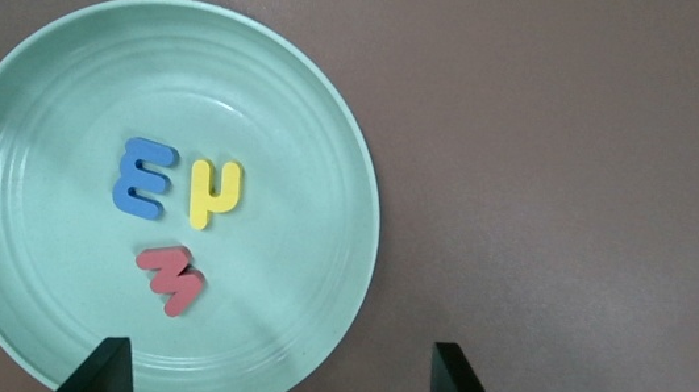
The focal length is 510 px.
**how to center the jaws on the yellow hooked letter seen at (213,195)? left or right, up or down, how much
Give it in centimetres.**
left by 4, then up by 4

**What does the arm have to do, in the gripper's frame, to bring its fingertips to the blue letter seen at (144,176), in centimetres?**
left by 7, then up by 5, then forward by 9

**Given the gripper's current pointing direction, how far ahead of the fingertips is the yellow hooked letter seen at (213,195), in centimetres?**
9

